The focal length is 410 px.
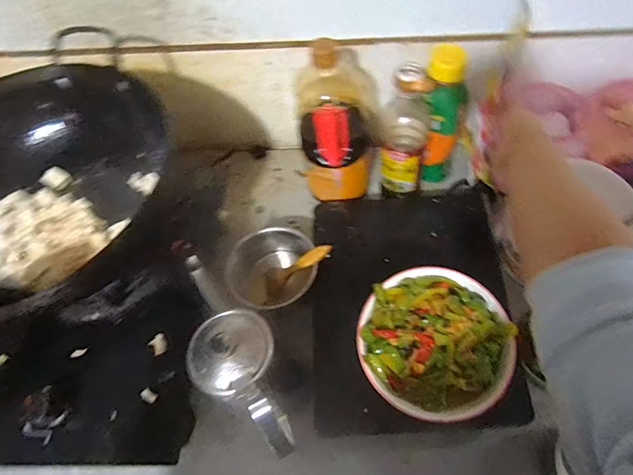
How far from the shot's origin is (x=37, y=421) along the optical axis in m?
0.512

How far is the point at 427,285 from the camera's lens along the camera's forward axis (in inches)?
21.69

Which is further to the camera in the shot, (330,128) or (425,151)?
(425,151)

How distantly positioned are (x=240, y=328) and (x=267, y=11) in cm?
47.0

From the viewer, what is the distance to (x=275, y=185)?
77.7 centimetres

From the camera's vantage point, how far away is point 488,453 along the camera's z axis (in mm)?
541

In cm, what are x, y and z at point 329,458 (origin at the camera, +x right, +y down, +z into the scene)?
(2.0, 31.0, 58.3)

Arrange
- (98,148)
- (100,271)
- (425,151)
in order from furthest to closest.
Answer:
(425,151)
(98,148)
(100,271)

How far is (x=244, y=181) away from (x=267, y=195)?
5.8 cm

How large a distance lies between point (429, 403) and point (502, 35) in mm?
523

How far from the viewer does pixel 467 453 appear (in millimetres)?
550

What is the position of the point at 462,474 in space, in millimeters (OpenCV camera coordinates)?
(199, 320, 545)

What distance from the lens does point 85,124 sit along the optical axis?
0.608 metres

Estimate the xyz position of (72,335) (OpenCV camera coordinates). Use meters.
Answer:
(-0.311, 0.126, 0.563)

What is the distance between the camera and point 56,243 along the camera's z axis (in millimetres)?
544

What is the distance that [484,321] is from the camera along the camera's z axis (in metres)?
0.509

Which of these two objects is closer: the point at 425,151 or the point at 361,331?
the point at 361,331

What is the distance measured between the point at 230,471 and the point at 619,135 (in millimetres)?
766

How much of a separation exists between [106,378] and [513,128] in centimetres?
60.4

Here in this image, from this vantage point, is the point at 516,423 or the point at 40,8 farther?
the point at 40,8

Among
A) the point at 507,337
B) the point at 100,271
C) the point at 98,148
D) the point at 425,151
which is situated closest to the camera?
the point at 507,337

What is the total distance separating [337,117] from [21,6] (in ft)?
1.692

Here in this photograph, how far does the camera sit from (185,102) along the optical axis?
74.9 centimetres
